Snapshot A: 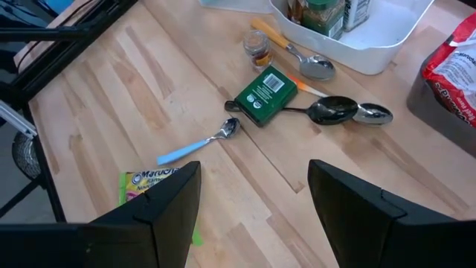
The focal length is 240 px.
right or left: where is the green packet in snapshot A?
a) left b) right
a
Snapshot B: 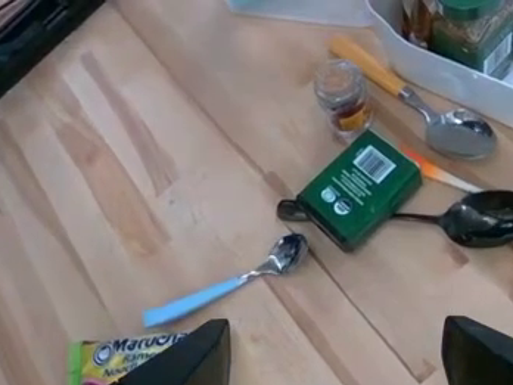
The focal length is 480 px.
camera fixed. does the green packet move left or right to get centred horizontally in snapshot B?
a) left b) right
b
